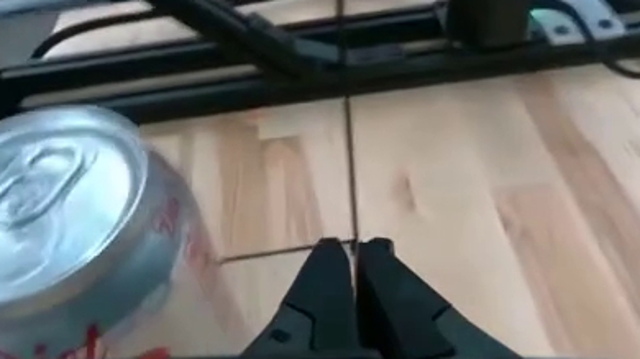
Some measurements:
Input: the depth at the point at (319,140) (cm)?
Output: 35.0 cm
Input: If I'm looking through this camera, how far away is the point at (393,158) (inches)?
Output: 13.2 in
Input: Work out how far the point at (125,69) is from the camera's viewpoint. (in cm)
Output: 39.1 cm
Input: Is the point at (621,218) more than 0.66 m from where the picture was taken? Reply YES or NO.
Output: NO
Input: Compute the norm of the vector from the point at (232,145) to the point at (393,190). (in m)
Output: 0.112 m
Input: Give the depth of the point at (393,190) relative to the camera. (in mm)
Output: 319 mm
